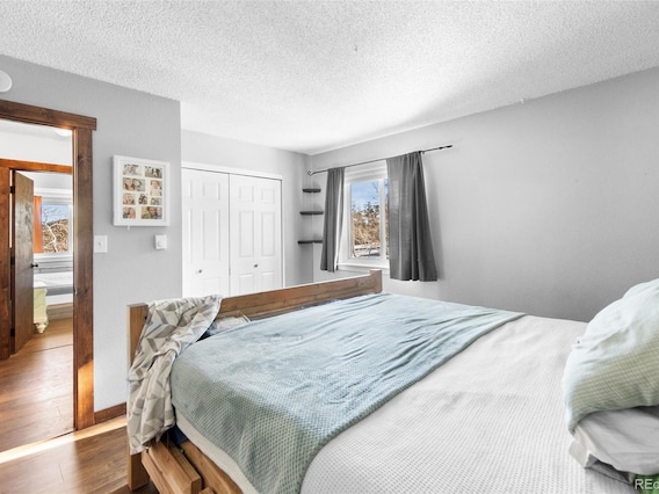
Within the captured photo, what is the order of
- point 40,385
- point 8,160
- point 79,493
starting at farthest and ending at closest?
1. point 8,160
2. point 40,385
3. point 79,493

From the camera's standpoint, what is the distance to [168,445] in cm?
151

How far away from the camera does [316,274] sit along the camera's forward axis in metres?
4.57

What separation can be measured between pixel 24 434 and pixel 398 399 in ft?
8.44

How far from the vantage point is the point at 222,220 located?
3.83 meters

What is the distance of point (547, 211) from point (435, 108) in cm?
126

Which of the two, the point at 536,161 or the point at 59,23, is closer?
the point at 59,23

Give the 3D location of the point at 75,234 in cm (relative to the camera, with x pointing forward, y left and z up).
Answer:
(239, 174, 8)

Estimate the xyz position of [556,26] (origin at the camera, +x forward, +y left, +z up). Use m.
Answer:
(1.79, -1.22, 1.19)

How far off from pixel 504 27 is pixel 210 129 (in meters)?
2.78

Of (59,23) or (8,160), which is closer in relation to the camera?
(59,23)

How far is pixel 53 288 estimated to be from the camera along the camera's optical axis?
532 centimetres

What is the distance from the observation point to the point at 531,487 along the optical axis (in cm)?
69

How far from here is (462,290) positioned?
3.17 m

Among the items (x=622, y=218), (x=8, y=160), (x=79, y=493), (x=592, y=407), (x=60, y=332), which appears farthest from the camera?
(x=60, y=332)

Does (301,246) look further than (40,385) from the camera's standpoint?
Yes

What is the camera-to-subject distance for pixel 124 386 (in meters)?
2.56

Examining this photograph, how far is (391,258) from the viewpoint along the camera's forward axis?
3581mm

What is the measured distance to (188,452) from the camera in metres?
1.41

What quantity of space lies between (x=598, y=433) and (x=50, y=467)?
101 inches

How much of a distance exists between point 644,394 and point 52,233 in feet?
23.4

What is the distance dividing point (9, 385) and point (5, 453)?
117cm

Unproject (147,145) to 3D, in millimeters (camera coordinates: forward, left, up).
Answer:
(2717, 1425, 799)
